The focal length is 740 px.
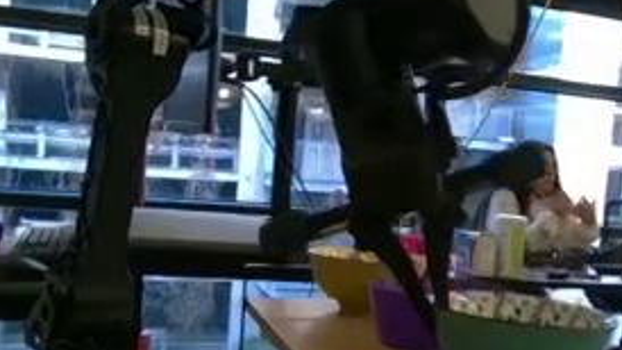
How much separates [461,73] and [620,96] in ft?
11.95

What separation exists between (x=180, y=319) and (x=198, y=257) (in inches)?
78.18

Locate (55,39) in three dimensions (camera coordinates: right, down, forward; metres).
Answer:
(-1.030, -0.539, 3.149)

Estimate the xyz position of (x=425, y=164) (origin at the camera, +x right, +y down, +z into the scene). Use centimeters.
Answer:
(6.7, -0.5, 43.0)

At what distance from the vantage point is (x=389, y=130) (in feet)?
1.42

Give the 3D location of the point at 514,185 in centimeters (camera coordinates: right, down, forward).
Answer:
(12.2, 0.6, 43.8)

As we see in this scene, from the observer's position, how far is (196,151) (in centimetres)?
322.6

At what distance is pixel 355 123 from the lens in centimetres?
43.9

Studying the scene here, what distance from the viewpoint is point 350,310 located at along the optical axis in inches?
27.15

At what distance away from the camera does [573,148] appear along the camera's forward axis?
3.71m

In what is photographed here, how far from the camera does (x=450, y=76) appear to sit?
44.0 cm

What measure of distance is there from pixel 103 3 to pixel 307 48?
253mm

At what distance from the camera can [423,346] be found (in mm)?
545

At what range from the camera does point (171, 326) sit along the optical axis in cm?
314.1

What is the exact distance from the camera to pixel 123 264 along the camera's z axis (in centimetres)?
70.2

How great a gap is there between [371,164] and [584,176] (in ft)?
11.71

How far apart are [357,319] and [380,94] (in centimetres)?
29.4

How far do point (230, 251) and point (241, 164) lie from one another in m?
2.00
